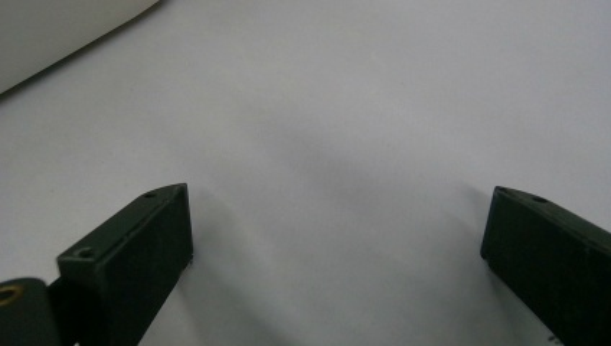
How far is point 278,75 from where the picture was taken? Reply in plain English.
About 13.7 cm.
Report the depth value at point 293,153. Reply in plain English.
About 12.1 cm.
How far does point 467,211 lie from the point of view of this shot? Reply in plain English.
Estimated at 11.1 cm.
Estimate the camera's range to point 201,316. Reply in plain English.
About 9.7 cm from the camera.
How far off is point 360,95 from whoever took this picture? Reply in plain English.
13.2 cm, roughly.
